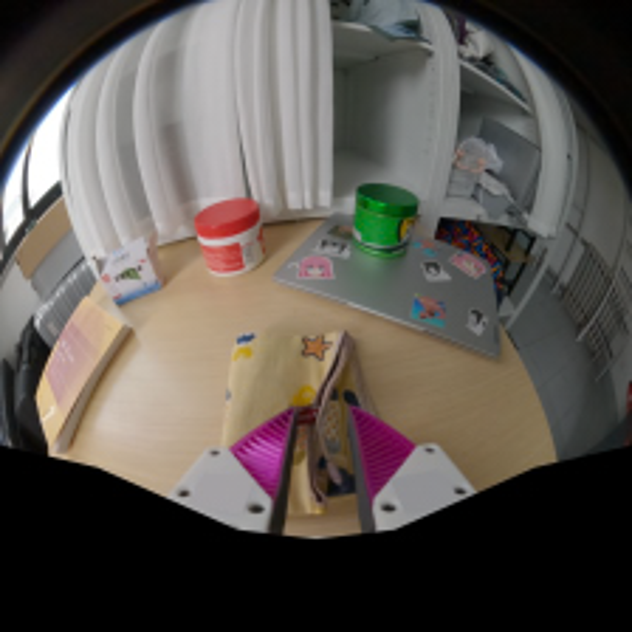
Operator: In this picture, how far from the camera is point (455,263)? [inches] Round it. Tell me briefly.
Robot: From the viewpoint of this photo, point (455,263) is 14 inches away.
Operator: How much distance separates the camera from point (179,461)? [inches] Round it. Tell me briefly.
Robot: From the viewpoint of this photo, point (179,461) is 7 inches away.
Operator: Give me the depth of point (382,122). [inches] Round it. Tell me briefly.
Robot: The range from the camera to point (382,122) is 21 inches.
